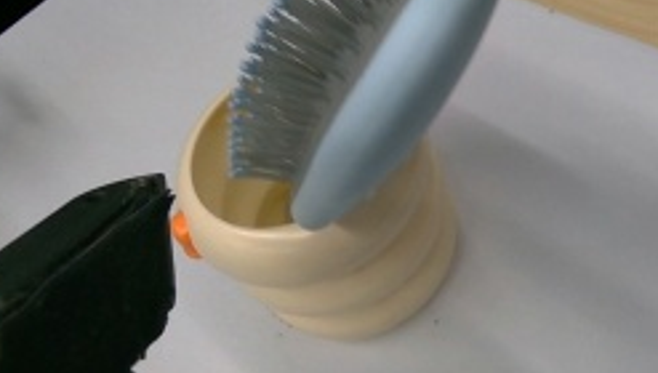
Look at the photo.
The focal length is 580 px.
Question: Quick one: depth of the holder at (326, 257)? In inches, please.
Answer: 8.0

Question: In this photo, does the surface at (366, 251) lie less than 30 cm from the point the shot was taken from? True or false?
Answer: True

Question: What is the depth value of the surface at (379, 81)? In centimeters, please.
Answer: 10.3

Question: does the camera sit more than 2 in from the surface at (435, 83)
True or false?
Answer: True

